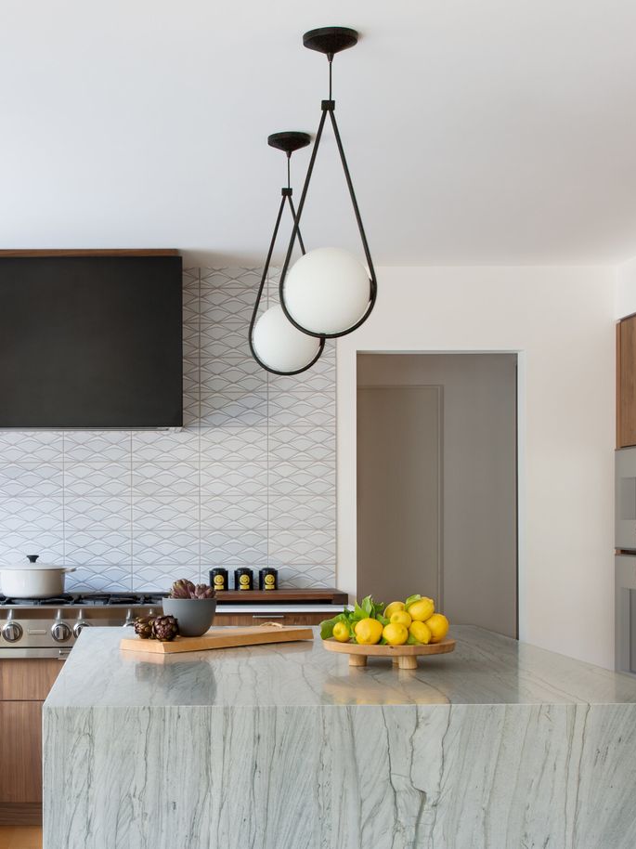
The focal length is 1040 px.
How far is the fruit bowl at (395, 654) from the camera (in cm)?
264.3
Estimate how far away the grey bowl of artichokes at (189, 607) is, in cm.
307.6
